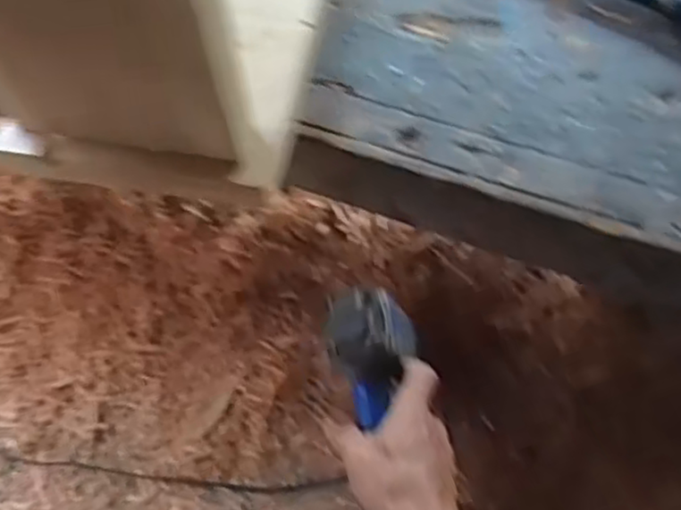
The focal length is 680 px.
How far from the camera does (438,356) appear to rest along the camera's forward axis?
2.251 feet

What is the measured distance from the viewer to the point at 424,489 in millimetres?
479

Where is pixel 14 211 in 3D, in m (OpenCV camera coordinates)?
(-0.346, -0.049, 0.755)

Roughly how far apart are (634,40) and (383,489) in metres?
0.332

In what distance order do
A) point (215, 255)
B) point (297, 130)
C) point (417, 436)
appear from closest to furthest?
point (297, 130), point (417, 436), point (215, 255)

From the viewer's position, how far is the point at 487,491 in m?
0.669

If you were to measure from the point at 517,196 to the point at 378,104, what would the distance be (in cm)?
7.9

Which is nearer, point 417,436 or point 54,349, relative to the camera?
point 417,436

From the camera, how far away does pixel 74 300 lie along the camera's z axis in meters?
0.757

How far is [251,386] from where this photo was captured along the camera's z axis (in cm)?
72.2

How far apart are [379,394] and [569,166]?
11.99 inches

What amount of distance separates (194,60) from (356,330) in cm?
34.1

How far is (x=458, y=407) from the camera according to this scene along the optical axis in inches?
26.83

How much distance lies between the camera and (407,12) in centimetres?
34.6

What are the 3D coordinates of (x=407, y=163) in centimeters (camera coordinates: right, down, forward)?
(3.0, -4.1, 30.1)

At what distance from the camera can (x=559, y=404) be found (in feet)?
2.166

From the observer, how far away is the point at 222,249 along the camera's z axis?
2.127ft

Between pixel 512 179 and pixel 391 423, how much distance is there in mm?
275

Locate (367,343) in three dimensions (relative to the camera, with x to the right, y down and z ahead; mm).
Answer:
(22, 68, 538)

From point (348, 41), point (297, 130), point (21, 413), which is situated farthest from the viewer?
point (21, 413)

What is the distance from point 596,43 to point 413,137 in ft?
0.367

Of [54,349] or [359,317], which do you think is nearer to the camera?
[359,317]

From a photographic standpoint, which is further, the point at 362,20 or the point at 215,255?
the point at 215,255
